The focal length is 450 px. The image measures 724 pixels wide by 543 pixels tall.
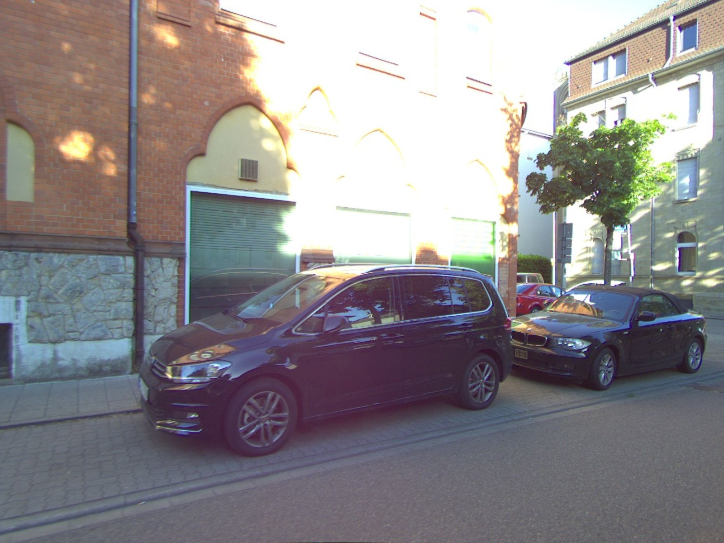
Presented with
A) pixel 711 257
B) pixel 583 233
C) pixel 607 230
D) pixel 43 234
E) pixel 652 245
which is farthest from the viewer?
pixel 583 233

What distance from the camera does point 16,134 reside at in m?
5.63

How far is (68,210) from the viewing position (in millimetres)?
5869

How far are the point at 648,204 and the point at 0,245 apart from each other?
27500 mm

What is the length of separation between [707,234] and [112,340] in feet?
85.1

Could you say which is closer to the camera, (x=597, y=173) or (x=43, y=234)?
(x=43, y=234)

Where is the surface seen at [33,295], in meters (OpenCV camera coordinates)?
(-4.32, 0.30, 5.63)

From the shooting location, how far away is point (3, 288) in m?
5.43

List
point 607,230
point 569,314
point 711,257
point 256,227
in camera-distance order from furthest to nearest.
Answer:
point 256,227 > point 711,257 > point 607,230 > point 569,314

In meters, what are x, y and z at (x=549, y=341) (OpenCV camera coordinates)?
(2.73, 0.99, 6.65)

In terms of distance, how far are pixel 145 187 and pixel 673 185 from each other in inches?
1019

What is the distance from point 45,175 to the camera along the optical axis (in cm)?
572

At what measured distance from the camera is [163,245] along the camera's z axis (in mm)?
6762

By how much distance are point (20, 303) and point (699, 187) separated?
27211mm

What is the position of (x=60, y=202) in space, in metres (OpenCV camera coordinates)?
(-4.09, -0.89, 5.85)

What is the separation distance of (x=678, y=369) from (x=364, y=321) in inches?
240

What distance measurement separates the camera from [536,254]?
38797 millimetres

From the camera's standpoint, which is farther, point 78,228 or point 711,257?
point 711,257

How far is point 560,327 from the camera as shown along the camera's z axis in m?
6.67

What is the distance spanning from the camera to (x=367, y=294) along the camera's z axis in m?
5.67

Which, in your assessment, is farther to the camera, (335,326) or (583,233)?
(583,233)

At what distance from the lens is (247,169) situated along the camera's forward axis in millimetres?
7539

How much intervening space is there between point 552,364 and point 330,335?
399 cm
